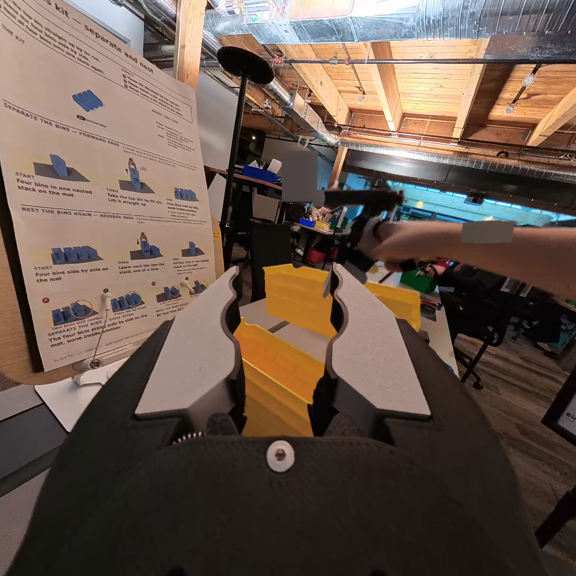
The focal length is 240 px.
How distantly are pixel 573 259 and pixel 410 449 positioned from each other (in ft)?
1.14

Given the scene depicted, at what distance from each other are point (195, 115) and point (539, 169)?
6460mm

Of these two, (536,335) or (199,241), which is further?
(536,335)

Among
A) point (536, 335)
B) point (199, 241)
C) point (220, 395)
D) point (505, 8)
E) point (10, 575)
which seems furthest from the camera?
point (536, 335)

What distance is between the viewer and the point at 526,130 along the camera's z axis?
180.89 inches

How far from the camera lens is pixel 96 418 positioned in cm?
6.1

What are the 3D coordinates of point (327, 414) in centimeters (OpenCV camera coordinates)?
(5.5, 17.4, 33.2)

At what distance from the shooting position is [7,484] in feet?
0.95

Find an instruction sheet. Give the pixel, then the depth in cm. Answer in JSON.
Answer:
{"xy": [93, 193], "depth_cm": 32.0}

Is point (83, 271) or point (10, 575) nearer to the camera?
point (10, 575)

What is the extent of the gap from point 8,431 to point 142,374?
0.47 metres

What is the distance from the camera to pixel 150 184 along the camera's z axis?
384 mm

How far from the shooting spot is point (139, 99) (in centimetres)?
37.2

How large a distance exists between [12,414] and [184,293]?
0.29 metres

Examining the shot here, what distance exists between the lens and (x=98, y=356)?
32.0 centimetres

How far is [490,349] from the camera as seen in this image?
3.13 meters

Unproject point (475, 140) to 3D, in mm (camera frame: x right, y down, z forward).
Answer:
(3591, -2822, 4625)

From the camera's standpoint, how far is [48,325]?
11.20 inches
